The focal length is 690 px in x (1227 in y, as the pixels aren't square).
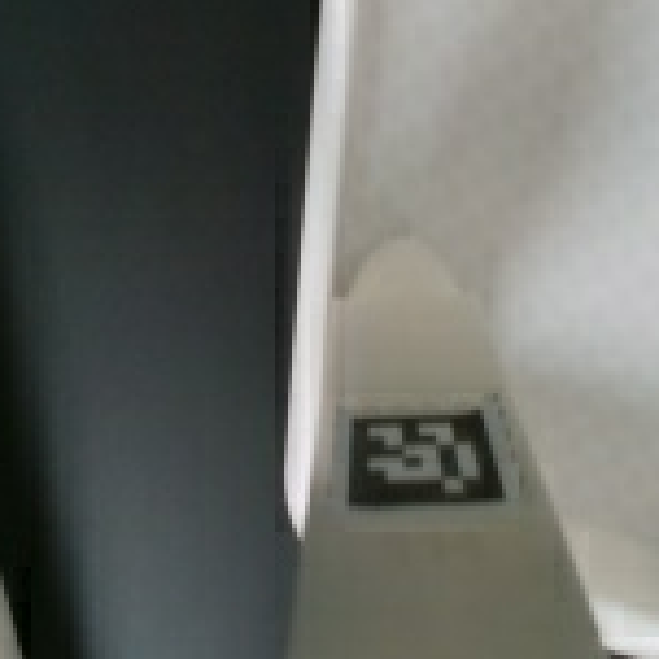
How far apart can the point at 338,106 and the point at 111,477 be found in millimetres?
87

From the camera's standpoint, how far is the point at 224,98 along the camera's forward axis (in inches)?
6.99

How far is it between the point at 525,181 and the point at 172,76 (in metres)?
0.090

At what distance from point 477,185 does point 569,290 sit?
0.093ft

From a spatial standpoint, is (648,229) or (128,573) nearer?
(648,229)

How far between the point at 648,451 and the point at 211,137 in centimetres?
12.4

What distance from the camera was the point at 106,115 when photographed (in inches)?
7.16

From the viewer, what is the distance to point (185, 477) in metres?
0.196

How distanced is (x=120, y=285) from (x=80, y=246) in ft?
0.037

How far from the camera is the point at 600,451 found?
0.179 m

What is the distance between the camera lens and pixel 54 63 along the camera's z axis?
0.594 feet

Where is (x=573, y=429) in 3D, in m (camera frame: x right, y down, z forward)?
(0.065, 0.015, 0.179)

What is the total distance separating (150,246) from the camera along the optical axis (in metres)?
0.186

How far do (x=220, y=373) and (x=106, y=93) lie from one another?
0.049m

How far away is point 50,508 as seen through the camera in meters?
0.202

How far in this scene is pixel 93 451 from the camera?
0.198 metres

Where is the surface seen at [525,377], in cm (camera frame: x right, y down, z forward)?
(5.2, 0.7, 17.8)

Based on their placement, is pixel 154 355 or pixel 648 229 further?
pixel 154 355

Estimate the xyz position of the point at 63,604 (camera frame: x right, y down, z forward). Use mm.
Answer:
(-77, 45, 207)

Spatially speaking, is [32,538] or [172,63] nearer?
[172,63]

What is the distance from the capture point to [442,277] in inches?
6.86
